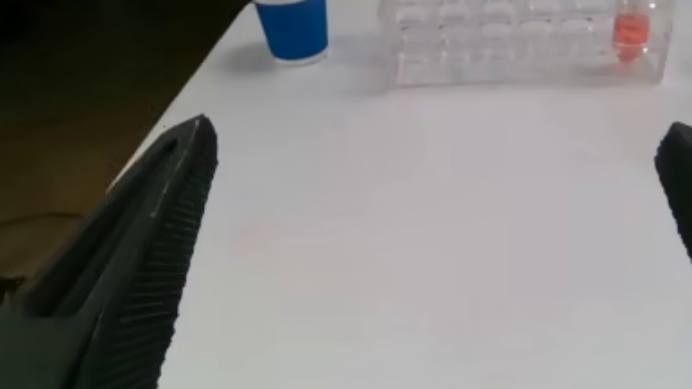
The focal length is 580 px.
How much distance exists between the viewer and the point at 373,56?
56.4 cm

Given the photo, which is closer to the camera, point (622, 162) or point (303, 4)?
point (622, 162)

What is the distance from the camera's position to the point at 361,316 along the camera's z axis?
1.066ft

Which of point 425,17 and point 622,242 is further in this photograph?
point 425,17

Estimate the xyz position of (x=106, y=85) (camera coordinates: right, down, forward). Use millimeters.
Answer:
(-941, -435, 2326)

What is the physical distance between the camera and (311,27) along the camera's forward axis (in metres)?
0.544

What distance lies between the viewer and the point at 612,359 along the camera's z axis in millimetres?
281

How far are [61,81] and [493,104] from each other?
235.6 cm

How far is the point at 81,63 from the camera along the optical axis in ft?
8.227

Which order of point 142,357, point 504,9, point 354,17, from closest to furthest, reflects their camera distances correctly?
point 142,357 < point 504,9 < point 354,17

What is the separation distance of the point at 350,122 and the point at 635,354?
278 mm

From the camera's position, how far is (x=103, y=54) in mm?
2563

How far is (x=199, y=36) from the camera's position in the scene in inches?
101.16

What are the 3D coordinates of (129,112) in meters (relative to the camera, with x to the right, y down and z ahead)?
(-0.777, -0.301, 2.134)

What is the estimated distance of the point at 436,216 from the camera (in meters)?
0.378

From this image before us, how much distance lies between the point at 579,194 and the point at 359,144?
169 millimetres

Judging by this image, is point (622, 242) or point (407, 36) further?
point (407, 36)

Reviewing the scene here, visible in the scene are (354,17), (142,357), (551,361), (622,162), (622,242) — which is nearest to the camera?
(142,357)

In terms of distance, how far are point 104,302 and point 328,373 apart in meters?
0.236

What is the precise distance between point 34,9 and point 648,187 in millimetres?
3437

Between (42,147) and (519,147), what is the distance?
1.982m

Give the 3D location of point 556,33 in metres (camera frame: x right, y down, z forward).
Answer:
(0.173, -0.132, 0.458)

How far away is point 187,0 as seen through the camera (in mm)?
2922
